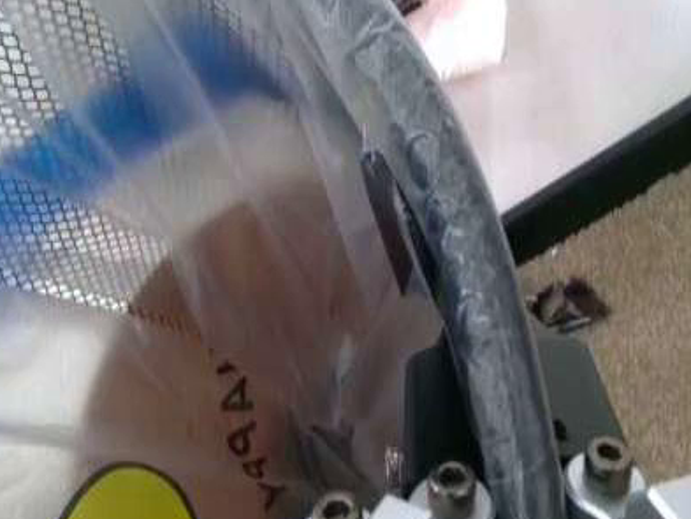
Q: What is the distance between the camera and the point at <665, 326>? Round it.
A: About 42 centimetres from the camera.
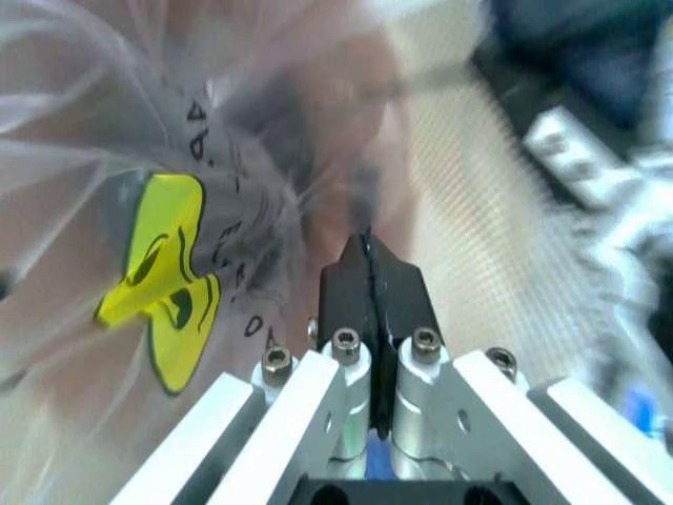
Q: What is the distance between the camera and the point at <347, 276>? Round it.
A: About 12 centimetres from the camera.
